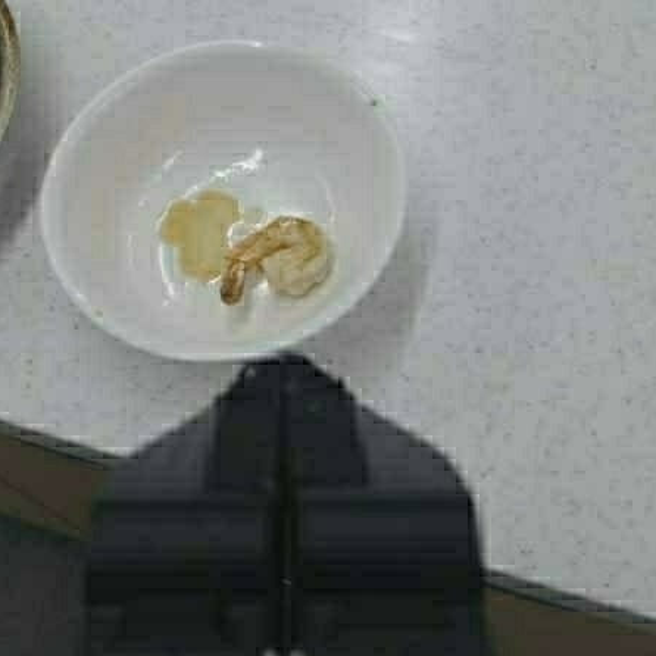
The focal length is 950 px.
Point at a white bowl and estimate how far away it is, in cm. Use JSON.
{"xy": [271, 125], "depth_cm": 39.8}
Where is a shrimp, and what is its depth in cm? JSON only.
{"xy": [290, 249], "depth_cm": 37.8}
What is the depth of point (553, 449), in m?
0.36
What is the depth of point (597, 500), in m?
0.35
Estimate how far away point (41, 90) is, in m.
0.43
